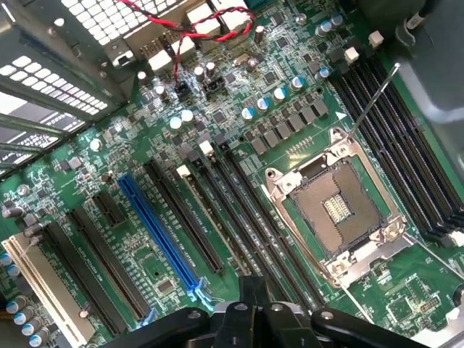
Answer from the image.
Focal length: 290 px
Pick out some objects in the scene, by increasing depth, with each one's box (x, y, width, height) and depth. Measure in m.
white PCI slot: [1, 233, 95, 115]; 0.186 m
silver cylindrical capacitor: [194, 66, 11, 16]; 0.191 m
silver cylindrical capacitor: [13, 306, 21, 20]; 0.191 m
silver cylindrical capacitor: [206, 62, 10, 16]; 0.191 m
black RAM slot: [92, 191, 33, 37]; 0.191 m
silver cylindrical capacitor: [254, 25, 11, 19]; 0.192 m
silver cylindrical capacitor: [21, 317, 21, 19]; 0.192 m
silver cylindrical capacitor: [2, 207, 23, 11]; 0.192 m
silver cylindrical capacitor: [246, 58, 12, 14]; 0.193 m
blue PCIe slot: [117, 175, 82, 116]; 0.194 m
silver cylindrical capacitor: [6, 295, 21, 20]; 0.195 m
black PCIe slot: [42, 223, 86, 114]; 0.196 m
silver cylindrical capacitor: [315, 20, 18, 17]; 0.198 m
black PCIe slot: [66, 207, 84, 113]; 0.201 m
green computer motherboard: [0, 0, 464, 337]; 0.202 m
black PCIe slot: [144, 160, 79, 113]; 0.203 m
black PCIe slot: [190, 154, 101, 148]; 0.207 m

